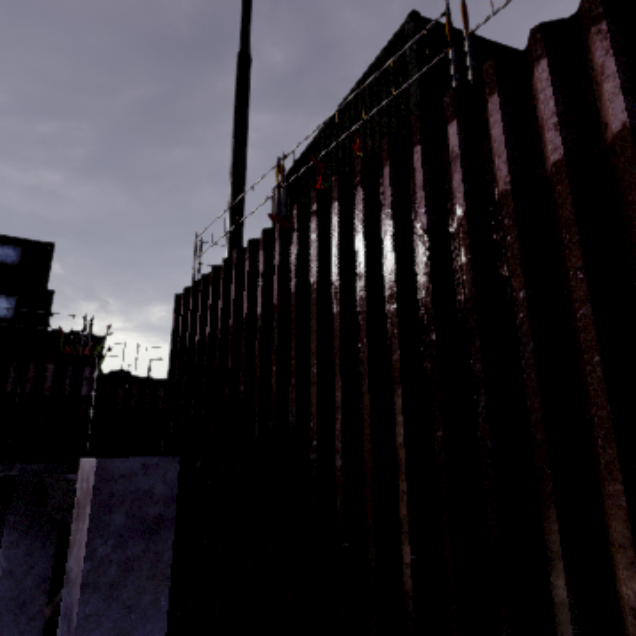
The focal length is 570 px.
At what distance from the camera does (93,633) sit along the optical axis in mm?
4151

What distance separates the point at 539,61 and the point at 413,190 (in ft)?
5.87

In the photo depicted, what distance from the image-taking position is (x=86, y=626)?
4.14 metres

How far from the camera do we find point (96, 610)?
13.7ft

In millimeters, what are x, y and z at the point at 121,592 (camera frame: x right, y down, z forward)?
(-1336, 1840, 4278)

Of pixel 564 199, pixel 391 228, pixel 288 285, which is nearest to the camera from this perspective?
pixel 564 199

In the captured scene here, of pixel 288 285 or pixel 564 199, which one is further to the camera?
pixel 288 285

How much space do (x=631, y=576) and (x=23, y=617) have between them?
7.84 meters

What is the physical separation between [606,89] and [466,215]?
4.80 feet

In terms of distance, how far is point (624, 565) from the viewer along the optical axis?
3392 mm

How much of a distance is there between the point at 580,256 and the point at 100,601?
400 cm

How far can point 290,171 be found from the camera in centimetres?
1177

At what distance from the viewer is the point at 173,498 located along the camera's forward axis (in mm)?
4562

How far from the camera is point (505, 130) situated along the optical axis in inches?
175

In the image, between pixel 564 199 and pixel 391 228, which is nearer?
pixel 564 199

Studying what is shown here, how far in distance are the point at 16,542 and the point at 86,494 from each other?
486 cm

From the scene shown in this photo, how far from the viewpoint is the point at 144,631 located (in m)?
4.31

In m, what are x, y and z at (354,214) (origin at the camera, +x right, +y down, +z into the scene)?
(0.44, -1.26, 6.51)

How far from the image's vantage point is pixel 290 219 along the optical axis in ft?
24.2

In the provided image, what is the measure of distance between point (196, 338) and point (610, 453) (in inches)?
308

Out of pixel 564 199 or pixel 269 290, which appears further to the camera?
pixel 269 290

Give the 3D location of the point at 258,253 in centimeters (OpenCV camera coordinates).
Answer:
(-89, -106, 868)

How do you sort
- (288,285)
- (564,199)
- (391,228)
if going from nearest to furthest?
(564,199) → (391,228) → (288,285)
